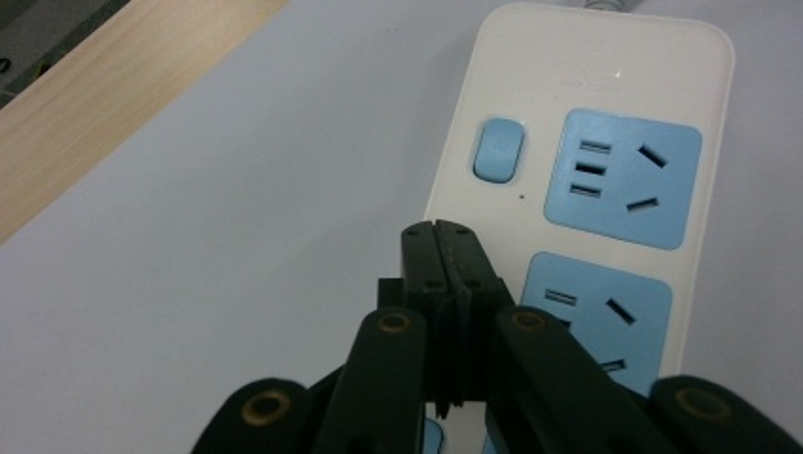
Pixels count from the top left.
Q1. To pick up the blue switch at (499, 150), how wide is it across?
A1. 1.2 cm.

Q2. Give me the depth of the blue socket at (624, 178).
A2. 10.9 cm.

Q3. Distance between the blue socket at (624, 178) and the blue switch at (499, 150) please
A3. 3.4 cm.

